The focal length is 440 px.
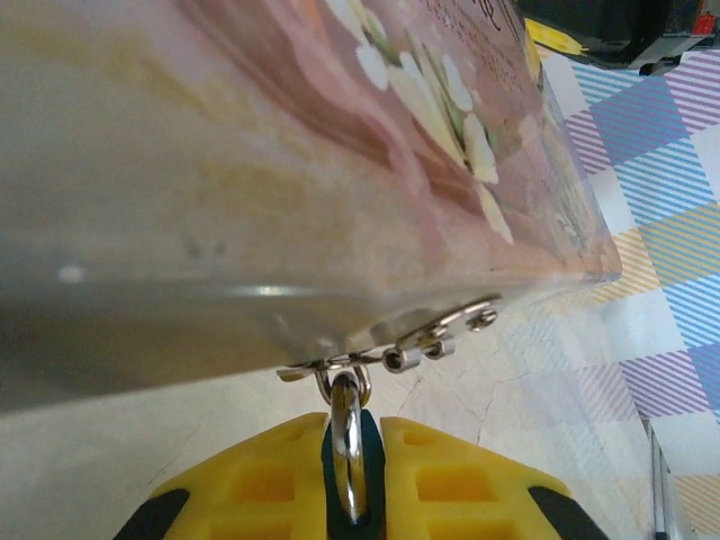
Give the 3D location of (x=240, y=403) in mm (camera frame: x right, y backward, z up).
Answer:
(-30, -118, -35)

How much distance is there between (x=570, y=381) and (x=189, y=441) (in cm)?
35.3

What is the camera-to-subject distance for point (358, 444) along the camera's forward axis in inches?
2.66

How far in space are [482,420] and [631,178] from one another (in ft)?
1.690

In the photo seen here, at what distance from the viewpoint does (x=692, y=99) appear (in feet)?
1.767

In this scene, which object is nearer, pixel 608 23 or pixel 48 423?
pixel 48 423

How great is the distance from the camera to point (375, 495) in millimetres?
67

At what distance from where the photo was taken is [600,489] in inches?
13.39

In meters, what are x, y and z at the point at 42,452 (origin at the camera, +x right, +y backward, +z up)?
(-0.058, -0.081, -0.034)

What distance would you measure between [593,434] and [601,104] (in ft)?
1.452

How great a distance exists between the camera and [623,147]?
23.02 inches

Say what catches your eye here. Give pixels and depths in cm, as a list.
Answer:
- padlock (349, 450): 6.7 cm

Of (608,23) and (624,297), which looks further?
(624,297)

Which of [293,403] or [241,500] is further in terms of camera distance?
[293,403]

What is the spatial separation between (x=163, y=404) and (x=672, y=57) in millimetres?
225

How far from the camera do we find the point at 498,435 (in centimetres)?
23.3

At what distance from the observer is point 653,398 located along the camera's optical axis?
61.5cm

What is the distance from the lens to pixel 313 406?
13.8cm
